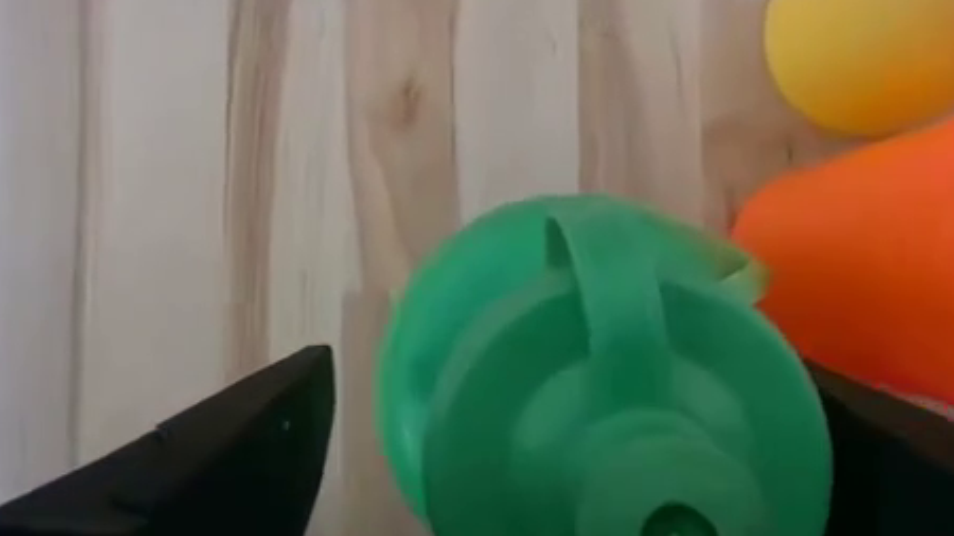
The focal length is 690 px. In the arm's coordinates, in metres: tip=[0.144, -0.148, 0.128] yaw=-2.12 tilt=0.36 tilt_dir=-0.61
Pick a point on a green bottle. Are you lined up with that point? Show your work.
Green bottle: at (607, 443)
Going straight down, the gripper lands at: (542, 369)
Offset right in the picture ≈ 0.001 m
Offset up in the picture ≈ 0.000 m
Picture right, in the arm's axes = (cos(yaw), sin(yaw)) = (cos(-2.12), sin(-2.12)) = (-0.522, -0.853)
Picture up, in the arm's axes = (-sin(yaw), cos(yaw)) = (0.853, -0.522)
Move = offset right * picture right + offset up * picture up = 0.001 * (-0.522, -0.853) + 0.000 * (0.853, -0.522) = (-0.001, -0.001) m
Goal = tip + move = (0.144, -0.148) + (-0.001, -0.001) = (0.143, -0.149) m
Length of the move = sqrt((-0.001)^2 + (-0.001)^2) = 0.001 m
Lined up (within 0.02 m)? 0.001 < 0.02, so yes
